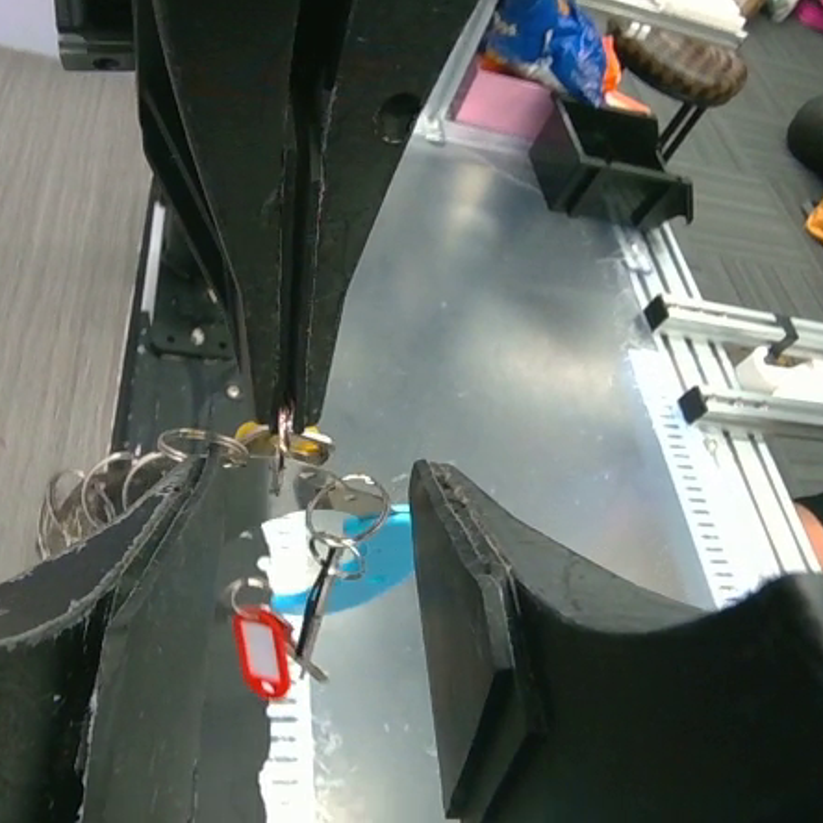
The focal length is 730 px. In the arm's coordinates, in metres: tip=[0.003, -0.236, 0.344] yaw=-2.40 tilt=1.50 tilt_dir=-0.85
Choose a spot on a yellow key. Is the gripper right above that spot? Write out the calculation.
Yellow key: at (256, 434)
Where the gripper would land: (168, 744)
Error right in the picture: about -0.011 m (as if seen from straight overhead; perspective puts the point's pixel right of the landing spot)
Error up in the picture: about 0.018 m
Picture right, in the arm's axes = (cos(yaw), sin(yaw)) = (cos(-2.40), sin(-2.40)) = (-0.737, -0.675)
Picture up, in the arm's axes = (-sin(yaw), cos(yaw)) = (0.675, -0.737)
Move = error right * picture right + error up * picture up = -0.011 * (-0.737, -0.675) + 0.018 * (0.675, -0.737) = (0.020, -0.006) m
Target = tip + move = (0.003, -0.236) + (0.020, -0.006) = (0.023, -0.242) m
Distance to move = sqrt(0.020^2 + (-0.006)^2) = 0.021 m
Lined up (within 0.02 m)? 0.021 >= 0.02, so no
